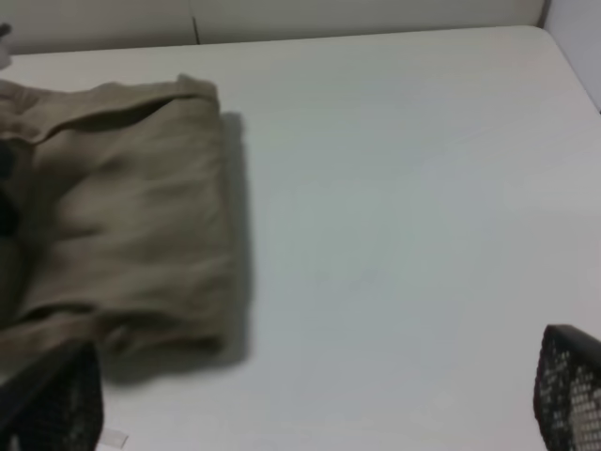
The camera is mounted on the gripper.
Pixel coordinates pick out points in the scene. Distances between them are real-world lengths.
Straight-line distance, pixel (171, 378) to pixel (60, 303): 9.1cm.
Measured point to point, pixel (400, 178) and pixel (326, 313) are 15.6cm apart.
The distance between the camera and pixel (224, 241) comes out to 42.4cm.
